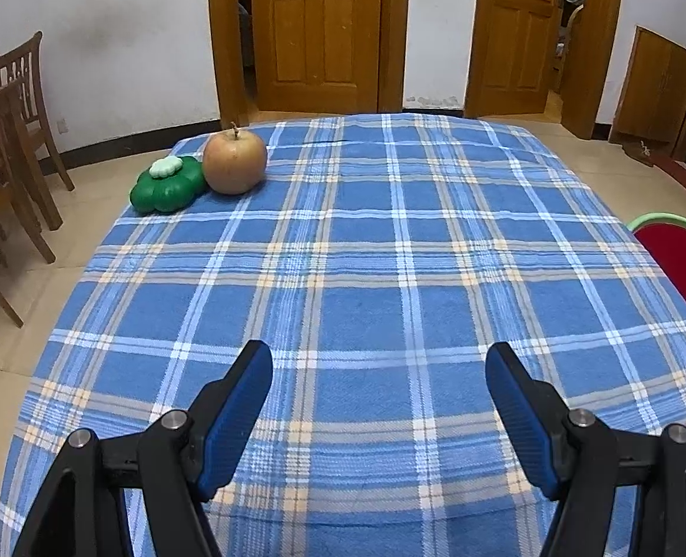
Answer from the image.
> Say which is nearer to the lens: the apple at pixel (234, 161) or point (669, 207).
The apple at pixel (234, 161), I think.
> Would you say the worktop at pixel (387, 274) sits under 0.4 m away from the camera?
yes
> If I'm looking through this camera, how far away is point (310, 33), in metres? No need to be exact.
It's about 1.73 m away.
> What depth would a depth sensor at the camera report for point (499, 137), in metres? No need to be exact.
It's about 0.45 m away.
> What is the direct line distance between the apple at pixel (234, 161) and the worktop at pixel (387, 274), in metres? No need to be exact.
Approximately 0.18 m.
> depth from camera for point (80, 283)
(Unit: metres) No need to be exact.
0.26 m.
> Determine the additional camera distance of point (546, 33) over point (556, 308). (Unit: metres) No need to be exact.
1.51 m behind.
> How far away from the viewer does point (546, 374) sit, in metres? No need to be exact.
Approximately 0.20 m.
